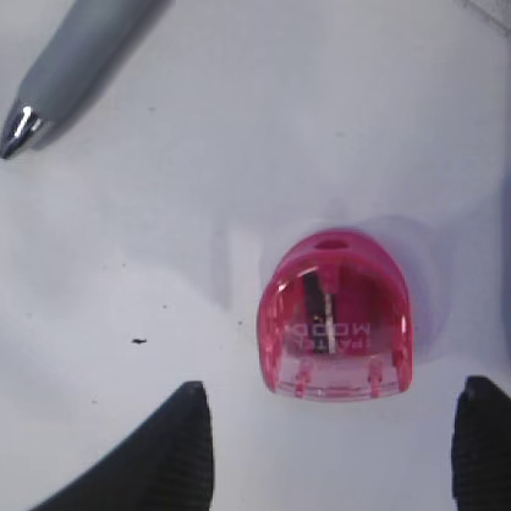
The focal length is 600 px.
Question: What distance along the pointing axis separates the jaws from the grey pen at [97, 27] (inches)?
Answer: 1.6

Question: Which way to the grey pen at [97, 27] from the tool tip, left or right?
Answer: left

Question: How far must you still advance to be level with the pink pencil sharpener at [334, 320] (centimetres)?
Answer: 2.2

